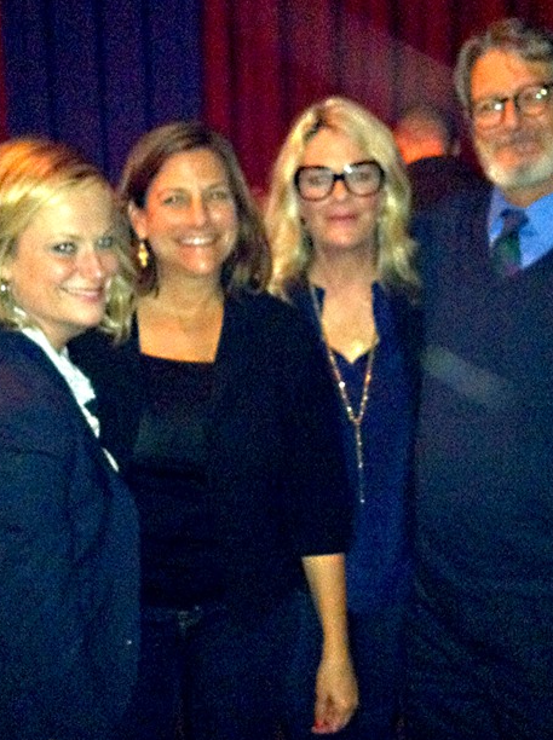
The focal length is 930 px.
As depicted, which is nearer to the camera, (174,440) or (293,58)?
(174,440)

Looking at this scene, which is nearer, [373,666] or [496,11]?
[373,666]

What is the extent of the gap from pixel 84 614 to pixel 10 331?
0.39 metres

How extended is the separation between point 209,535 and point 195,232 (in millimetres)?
511

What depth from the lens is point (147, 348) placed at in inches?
62.8

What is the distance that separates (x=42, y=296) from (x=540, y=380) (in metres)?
0.79

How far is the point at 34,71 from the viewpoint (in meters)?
4.74

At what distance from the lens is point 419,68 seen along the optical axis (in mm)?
4549

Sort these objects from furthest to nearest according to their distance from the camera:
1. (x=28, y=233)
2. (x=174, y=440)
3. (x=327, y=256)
(x=327, y=256)
(x=174, y=440)
(x=28, y=233)

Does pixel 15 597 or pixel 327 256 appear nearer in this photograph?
pixel 15 597

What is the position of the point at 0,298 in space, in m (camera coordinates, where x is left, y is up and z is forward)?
(0.38, 0.10, 1.29)

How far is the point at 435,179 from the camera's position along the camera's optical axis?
284 cm

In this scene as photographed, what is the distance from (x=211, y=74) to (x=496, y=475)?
360 cm

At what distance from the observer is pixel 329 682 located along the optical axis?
5.45 feet

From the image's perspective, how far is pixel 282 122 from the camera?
185 inches

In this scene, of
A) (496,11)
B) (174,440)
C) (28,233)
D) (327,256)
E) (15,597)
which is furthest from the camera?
(496,11)

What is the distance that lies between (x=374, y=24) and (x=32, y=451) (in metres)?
3.97

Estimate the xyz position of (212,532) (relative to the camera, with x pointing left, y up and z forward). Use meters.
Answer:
(0.11, -0.27, 1.54)

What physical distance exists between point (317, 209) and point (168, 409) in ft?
1.59

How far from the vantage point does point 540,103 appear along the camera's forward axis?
160cm

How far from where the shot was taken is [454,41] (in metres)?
4.56

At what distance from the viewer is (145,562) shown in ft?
5.00

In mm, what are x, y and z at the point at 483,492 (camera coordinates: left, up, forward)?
(-346, -206, 1557)
